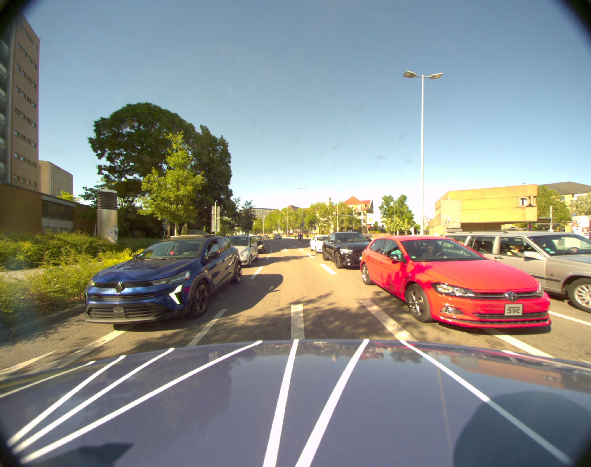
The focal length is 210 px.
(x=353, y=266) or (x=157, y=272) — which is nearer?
(x=157, y=272)

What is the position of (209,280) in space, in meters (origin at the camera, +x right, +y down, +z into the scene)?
(-1.91, 0.97, 4.55)

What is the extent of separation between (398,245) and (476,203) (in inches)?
1319

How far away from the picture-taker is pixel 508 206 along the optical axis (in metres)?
27.4

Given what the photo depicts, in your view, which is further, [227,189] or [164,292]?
[227,189]

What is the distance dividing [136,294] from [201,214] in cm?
2733

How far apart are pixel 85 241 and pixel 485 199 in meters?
41.6

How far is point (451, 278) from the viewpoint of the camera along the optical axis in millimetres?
3339

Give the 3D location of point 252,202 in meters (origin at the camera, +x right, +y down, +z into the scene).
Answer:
(-7.23, -5.39, 33.85)

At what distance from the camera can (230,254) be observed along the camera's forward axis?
6.25 m

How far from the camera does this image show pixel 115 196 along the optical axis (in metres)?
13.5

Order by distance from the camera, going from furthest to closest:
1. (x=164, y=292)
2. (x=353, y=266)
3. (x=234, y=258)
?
1. (x=353, y=266)
2. (x=234, y=258)
3. (x=164, y=292)

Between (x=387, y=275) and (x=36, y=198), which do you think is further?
(x=36, y=198)

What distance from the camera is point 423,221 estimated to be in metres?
13.9

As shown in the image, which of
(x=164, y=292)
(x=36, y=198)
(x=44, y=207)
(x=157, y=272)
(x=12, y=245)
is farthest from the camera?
(x=44, y=207)

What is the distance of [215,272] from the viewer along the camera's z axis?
485cm

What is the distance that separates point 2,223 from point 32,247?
932cm

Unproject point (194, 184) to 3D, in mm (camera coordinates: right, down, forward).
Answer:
(-4724, -2355, 9554)

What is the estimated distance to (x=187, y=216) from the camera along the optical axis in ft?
31.8

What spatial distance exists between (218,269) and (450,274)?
15.8 ft

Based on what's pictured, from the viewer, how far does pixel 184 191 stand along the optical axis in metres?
9.11

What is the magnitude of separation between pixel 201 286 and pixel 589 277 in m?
6.98

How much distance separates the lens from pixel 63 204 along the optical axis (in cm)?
2063
